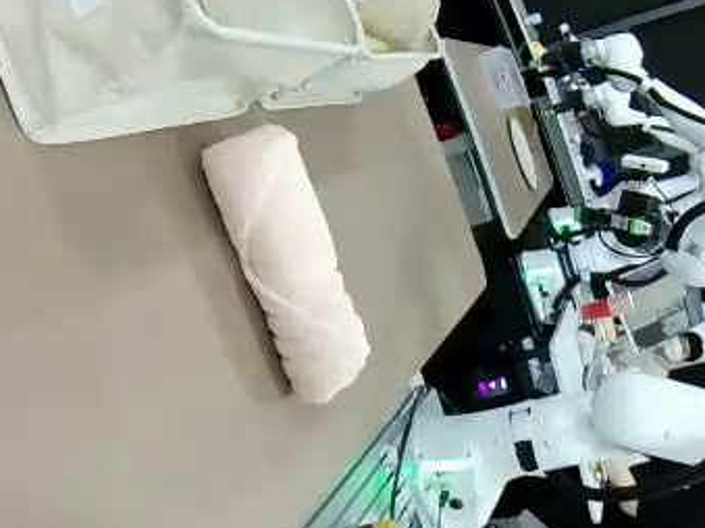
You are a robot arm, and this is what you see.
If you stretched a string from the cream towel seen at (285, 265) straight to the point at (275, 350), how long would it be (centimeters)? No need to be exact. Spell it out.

Eight centimetres.

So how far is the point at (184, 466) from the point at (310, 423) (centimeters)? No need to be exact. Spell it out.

Seventeen centimetres.

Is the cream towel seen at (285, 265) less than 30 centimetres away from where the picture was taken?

Nope.

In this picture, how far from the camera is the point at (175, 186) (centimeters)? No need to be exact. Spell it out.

Fifty-four centimetres.

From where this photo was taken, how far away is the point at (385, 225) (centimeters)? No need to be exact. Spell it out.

Ninety centimetres.

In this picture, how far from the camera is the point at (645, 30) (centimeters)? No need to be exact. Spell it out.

Three hundred seventy-six centimetres.

